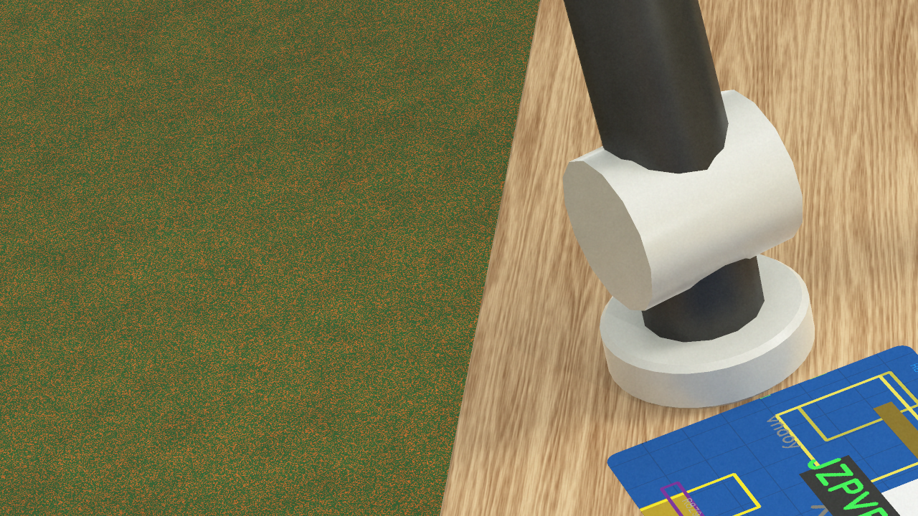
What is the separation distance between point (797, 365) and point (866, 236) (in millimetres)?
158

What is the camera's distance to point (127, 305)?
3.33 m

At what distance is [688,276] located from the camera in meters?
1.81

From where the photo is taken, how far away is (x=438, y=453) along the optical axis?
9.739 feet

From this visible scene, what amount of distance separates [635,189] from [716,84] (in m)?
0.08

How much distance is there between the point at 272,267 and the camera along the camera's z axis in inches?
131.40

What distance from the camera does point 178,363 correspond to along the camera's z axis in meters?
3.21

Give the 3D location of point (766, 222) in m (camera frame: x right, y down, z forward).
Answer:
(0.192, -0.022, 1.824)

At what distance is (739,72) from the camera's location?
7.253 ft

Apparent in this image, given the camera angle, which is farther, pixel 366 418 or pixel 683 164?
pixel 366 418

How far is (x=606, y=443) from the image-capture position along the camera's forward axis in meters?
1.85

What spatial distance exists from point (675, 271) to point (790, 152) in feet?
1.06

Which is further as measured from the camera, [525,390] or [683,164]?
[525,390]

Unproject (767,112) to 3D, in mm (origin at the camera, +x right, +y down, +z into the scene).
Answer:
(227, -108, 2153)

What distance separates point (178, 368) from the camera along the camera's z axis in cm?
320.0

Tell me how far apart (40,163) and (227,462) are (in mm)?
768

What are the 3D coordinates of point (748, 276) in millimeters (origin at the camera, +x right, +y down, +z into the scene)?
(184, 12, 1854)

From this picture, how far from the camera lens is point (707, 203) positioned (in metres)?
1.80

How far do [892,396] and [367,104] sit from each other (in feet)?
6.07

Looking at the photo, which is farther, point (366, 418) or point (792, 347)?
point (366, 418)

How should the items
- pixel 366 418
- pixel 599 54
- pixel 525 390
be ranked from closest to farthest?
pixel 599 54 < pixel 525 390 < pixel 366 418

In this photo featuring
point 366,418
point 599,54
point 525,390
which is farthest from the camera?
point 366,418

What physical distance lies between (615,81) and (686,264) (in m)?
0.12
